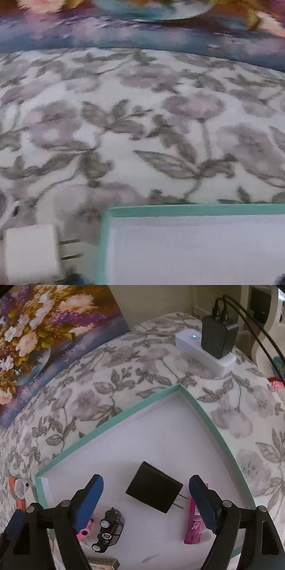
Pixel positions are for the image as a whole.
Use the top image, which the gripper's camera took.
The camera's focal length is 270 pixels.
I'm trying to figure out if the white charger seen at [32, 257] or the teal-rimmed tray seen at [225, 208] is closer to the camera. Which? The white charger.
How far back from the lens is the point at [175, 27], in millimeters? 362 millimeters.
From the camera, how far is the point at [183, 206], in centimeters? 19.0 centimeters.
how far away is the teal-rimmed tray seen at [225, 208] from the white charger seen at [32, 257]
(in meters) 0.147 meters.
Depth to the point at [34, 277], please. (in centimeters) 16.1 centimeters.
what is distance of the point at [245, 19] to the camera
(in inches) 13.3 inches.
